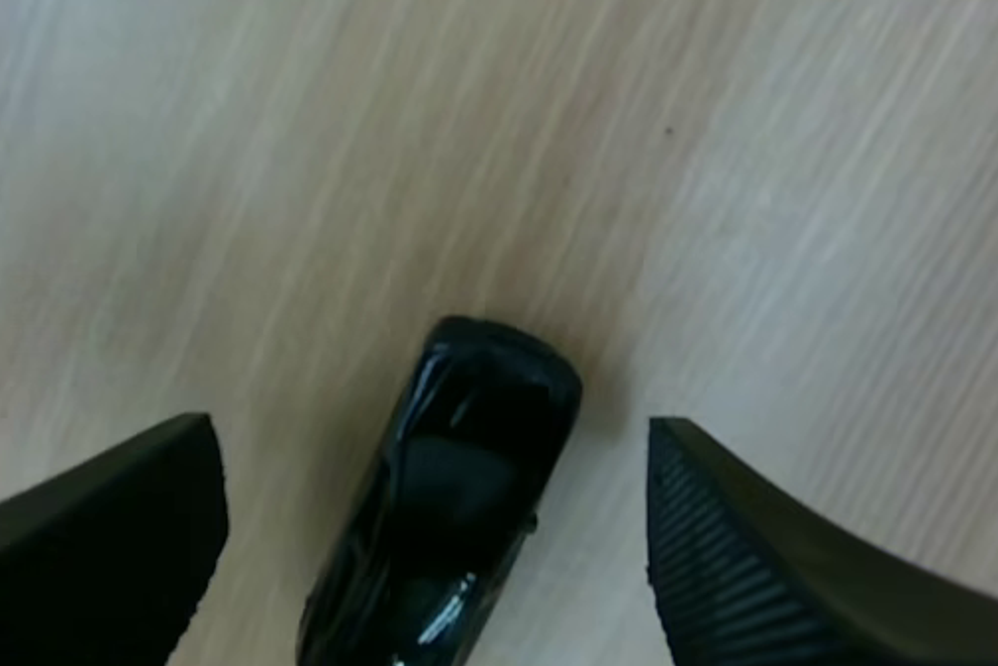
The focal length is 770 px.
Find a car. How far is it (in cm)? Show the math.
Location: (442, 514)
Edge pixels: (364, 493), (513, 561)
Size in pixels = sqrt((513 - 364)^2 + (561 - 493)^2) = 164 px
Actual size: about 2.6 cm
Depth = focal length * actual size / size in pixels = 770 * 2.6 / 164 = 12.2 cm
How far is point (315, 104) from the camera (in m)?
0.126
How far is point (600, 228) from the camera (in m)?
0.132
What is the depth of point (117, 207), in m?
0.126
